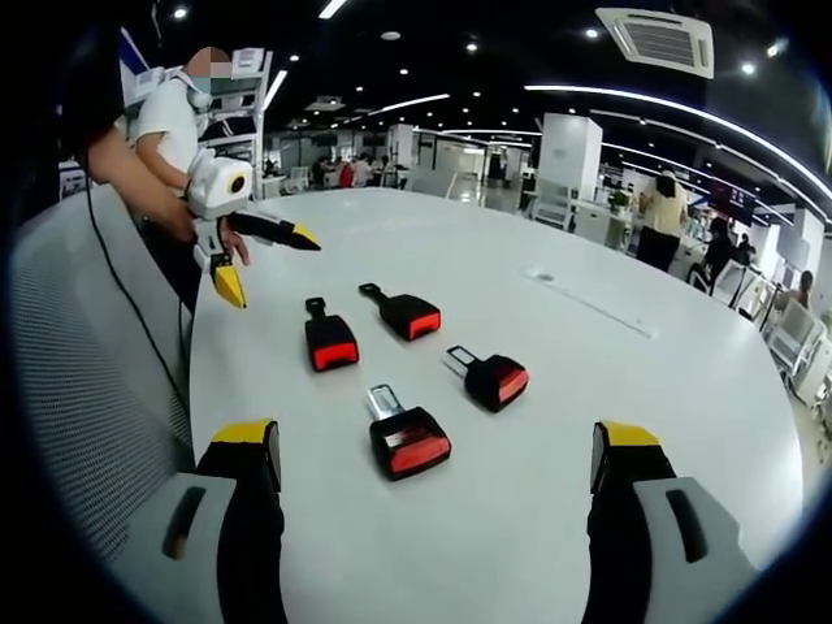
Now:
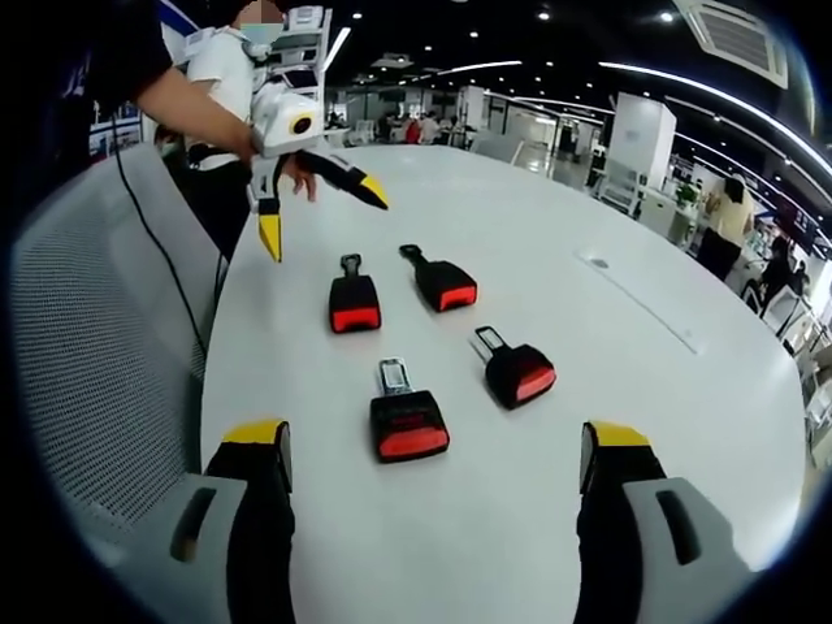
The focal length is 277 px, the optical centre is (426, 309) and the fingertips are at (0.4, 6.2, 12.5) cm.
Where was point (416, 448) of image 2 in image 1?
[423, 458]
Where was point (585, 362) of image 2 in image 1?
[550, 363]
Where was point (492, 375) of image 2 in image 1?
[471, 387]
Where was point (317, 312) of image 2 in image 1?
[296, 354]
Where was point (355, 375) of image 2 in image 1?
[346, 406]
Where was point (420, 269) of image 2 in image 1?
[382, 305]
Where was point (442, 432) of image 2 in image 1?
[444, 439]
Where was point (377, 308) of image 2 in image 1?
[354, 343]
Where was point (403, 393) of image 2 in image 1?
[398, 413]
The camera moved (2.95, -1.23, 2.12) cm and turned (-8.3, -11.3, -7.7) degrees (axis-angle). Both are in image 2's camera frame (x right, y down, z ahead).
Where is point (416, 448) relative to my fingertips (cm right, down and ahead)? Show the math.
Match in image 1: (423, 458)
Lens distortion: small
Corrected for the turn = (423, 458) rotated by (8.3, 11.3, 7.7) degrees = (460, 413)
Shift in x = 460 - 416 = 44 px
Pixels from centre = 460 - 426 = 34 px
Depth = (focal length * move right - pixels from centre * move ahead) / shift = (277 * 2.95 - 34 * 2.12) / 44 = (817.15 - 72.08) / 44 = 745.07 / 44 = 16.9 cm
Right of the camera: about -0.7 cm
Down from the camera: about 9.3 cm
Offset = (right, down, depth) - fingertips = (-0.7, 9.3, 16.9) - (0.4, 6.2, 12.5) = (-1.1, 3.1, 4.4) cm
Between the fingers? no
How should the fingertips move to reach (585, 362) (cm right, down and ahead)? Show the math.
Match in image 1: (550, 363)
Lens distortion: too large to triangulate
Estimated depth: about 27.1 cm
Right of the camera: about 17.9 cm
Down from the camera: about 5.9 cm
Offset = (right, down, depth) - fingertips = (17.9, 5.9, 27.1) - (0.4, 6.2, 12.5) = (17.5, -0.3, 14.6) cm
Between the fingers? no
